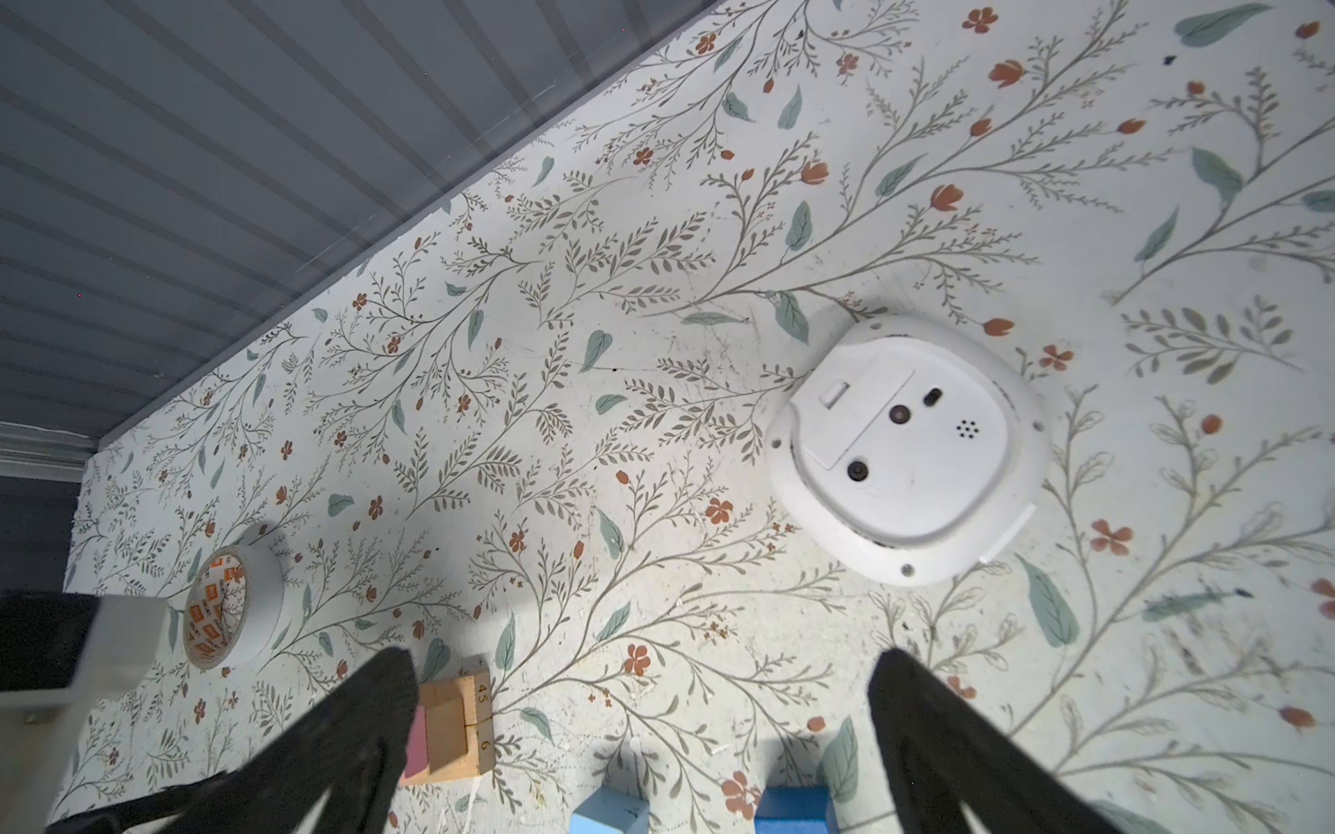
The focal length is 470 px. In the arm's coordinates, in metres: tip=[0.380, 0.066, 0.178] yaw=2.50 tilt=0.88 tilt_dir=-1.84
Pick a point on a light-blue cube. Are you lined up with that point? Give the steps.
Light-blue cube: at (619, 806)
Where the gripper would land if lowered straight down: (772, 616)
Gap right in the picture ≈ -0.082 m
Gap up in the picture ≈ -0.084 m
Picture right, in the arm's axes = (cos(yaw), sin(yaw)) = (cos(2.50), sin(2.50)) = (-0.801, 0.598)
Picture up, in the arm's axes = (-sin(yaw), cos(yaw)) = (-0.598, -0.801)
Move = gap right × picture right + gap up × picture up = -0.082 × (-0.801, 0.598) + (-0.084) × (-0.598, -0.801) = (0.116, 0.018) m
Target = tip + move = (0.380, 0.066) + (0.116, 0.018) = (0.496, 0.084) m
Length of the move = √(0.116² + 0.018²) = 0.117 m
Lined up (within 0.02 m)? 0.117 ≥ 0.02, so no
